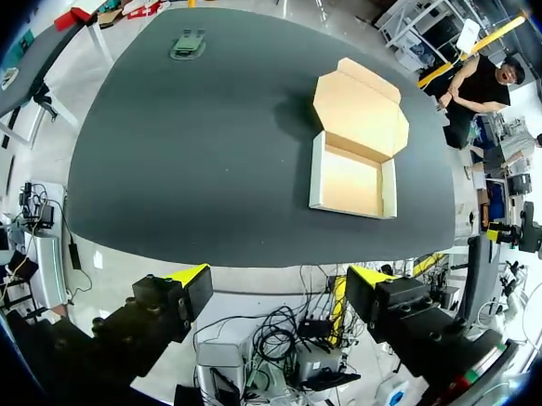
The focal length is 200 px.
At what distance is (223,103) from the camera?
1.104 ft

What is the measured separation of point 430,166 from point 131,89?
0.87 meters

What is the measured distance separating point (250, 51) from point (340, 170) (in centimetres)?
35.6

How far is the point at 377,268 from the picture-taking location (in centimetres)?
124.0

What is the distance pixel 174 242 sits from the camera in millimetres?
290

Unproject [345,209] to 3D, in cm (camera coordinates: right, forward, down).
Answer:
(14.7, 37.1, 1.3)

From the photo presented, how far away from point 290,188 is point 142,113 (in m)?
0.33

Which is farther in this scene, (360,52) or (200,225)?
(360,52)

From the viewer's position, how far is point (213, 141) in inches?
12.78

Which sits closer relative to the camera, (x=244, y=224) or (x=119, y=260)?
(x=244, y=224)

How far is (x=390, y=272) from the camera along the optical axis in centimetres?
129.5

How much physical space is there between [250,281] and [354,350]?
1139 millimetres

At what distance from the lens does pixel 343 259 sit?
1.195ft

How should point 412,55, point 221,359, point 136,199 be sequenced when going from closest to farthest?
point 136,199
point 221,359
point 412,55

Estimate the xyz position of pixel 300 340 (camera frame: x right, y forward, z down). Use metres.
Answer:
(0.165, 0.943, 0.814)

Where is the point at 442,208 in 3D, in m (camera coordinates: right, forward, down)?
(0.598, 0.491, 0.025)

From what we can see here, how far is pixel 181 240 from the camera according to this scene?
0.29m

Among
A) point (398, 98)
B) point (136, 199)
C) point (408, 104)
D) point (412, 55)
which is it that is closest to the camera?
point (136, 199)

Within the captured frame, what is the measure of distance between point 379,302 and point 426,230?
1.864 ft

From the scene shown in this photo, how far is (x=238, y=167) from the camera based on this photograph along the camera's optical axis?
13.01 inches

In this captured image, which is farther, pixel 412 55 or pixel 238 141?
pixel 412 55

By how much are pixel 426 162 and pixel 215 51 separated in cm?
69.3

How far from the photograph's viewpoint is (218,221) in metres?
0.31
